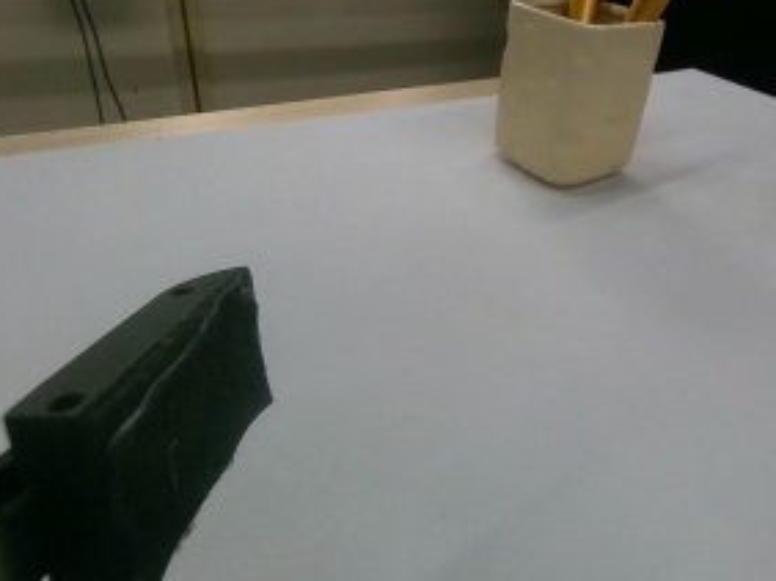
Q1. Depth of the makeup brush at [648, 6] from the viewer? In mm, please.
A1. around 378 millimeters

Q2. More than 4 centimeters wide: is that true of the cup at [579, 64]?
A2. yep

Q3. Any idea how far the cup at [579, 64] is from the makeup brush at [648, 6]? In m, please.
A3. around 0.070 meters

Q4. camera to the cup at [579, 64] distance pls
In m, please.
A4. around 0.354 meters

